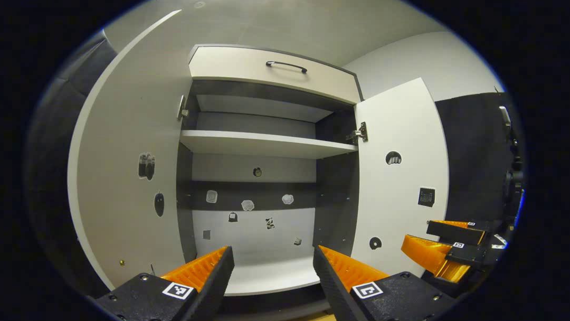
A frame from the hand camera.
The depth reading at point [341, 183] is 540mm.
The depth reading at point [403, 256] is 251mm.
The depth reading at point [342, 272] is 87mm.
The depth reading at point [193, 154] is 551mm.
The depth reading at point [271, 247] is 607mm.
